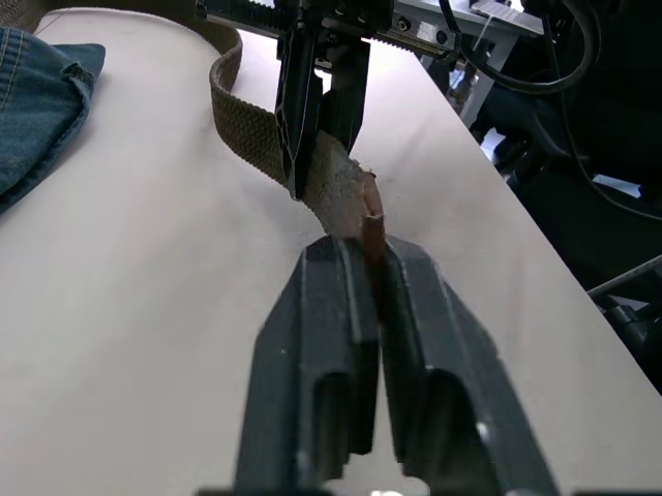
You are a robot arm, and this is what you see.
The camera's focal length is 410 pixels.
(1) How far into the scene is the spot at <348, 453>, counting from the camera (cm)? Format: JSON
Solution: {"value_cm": 6.8}
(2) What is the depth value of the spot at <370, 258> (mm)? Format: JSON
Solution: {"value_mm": 79}
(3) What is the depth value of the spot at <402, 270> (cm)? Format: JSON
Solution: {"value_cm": 7.1}
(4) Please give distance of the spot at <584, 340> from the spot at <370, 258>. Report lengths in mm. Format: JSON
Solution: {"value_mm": 179}
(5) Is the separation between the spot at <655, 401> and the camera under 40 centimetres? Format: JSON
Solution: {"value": true}
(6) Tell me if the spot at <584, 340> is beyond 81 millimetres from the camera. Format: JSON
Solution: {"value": true}
